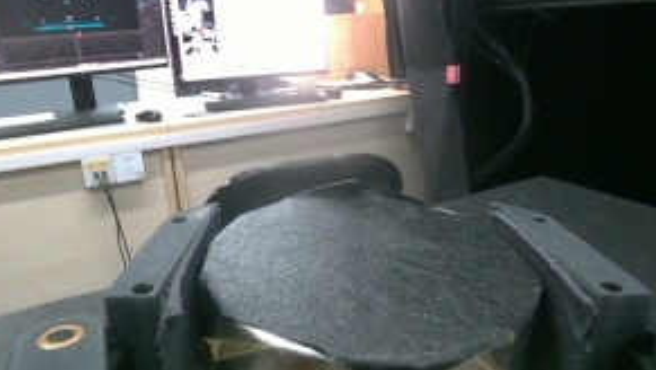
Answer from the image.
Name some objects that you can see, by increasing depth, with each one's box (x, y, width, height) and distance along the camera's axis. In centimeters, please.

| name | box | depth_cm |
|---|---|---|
| black office chair | [207, 153, 197, 73] | 91.4 |
| white power outlet | [81, 156, 36, 31] | 139.7 |
| white power outlet | [110, 151, 34, 32] | 143.2 |
| black keyboard | [205, 90, 122, 23] | 177.7 |
| cardboard box | [327, 14, 63, 65] | 225.8 |

